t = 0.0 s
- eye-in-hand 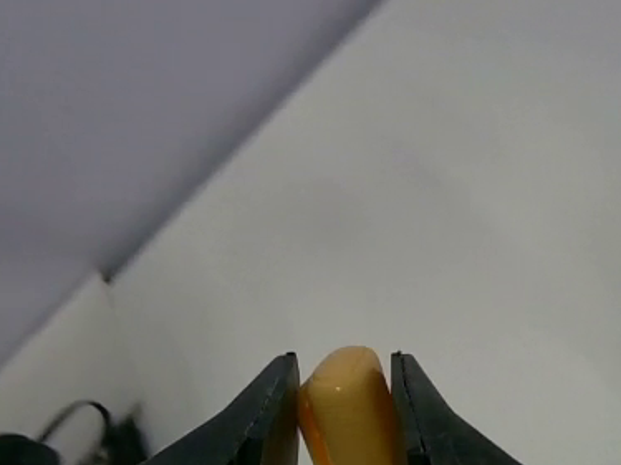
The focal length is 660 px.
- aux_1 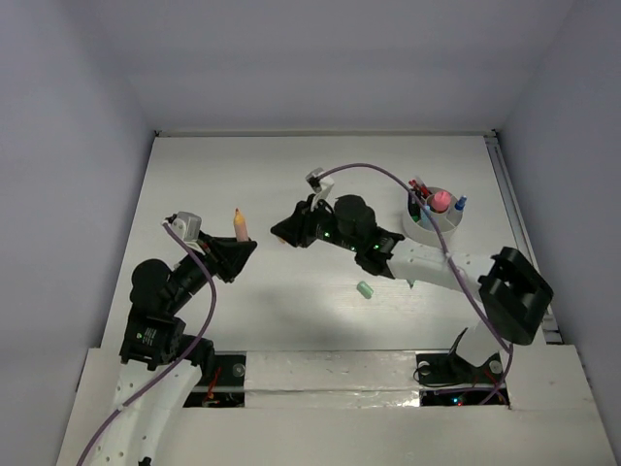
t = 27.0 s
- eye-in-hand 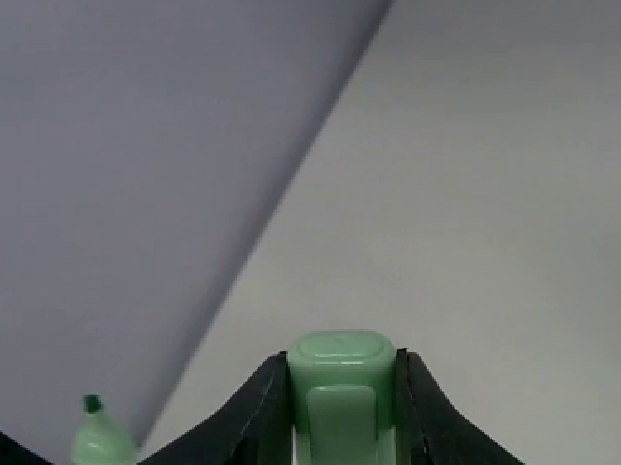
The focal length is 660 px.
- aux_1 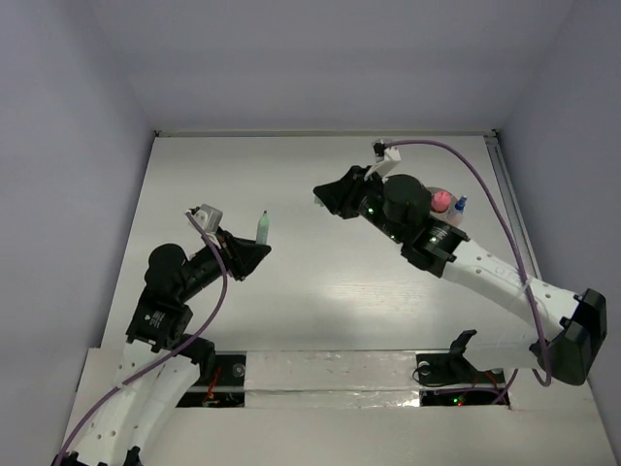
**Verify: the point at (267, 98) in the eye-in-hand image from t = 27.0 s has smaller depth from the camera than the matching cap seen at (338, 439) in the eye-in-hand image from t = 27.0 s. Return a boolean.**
false

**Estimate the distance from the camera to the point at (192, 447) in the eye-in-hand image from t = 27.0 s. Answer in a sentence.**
The point at (192, 447) in the eye-in-hand image from t = 27.0 s sits about 0.091m away.

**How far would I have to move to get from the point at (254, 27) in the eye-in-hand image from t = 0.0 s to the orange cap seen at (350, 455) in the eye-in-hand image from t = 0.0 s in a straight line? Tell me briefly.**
Approximately 0.494m.

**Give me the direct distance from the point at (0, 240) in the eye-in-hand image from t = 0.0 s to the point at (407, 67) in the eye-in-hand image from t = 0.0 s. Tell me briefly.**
I'd say 0.379m.

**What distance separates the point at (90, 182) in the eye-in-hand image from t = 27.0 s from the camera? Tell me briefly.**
Roughly 0.666m.

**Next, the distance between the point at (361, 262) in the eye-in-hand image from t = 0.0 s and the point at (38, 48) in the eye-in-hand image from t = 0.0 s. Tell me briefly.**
I get 0.295m.

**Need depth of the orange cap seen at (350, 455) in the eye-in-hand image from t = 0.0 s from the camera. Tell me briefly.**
Roughly 0.129m from the viewpoint.

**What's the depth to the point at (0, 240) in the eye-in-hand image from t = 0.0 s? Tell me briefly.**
Around 0.594m.

